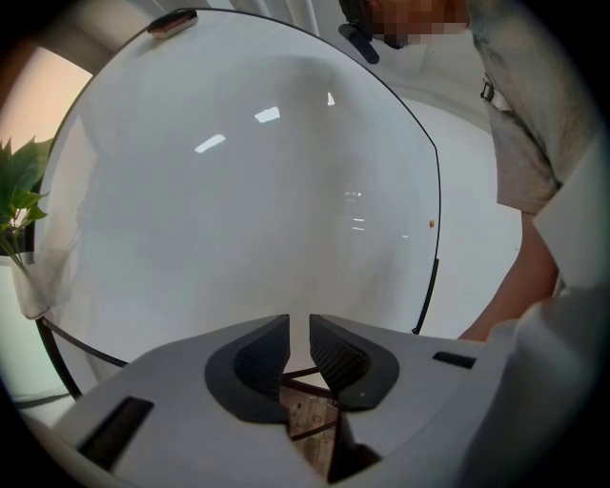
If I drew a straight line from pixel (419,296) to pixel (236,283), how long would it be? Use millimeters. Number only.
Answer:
632
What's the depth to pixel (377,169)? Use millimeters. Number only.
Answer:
291
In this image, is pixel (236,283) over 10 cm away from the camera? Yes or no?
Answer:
yes
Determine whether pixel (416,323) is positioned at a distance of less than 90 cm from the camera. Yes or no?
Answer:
yes
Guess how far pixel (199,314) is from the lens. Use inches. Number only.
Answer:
6.5
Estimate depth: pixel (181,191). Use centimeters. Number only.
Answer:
14.7
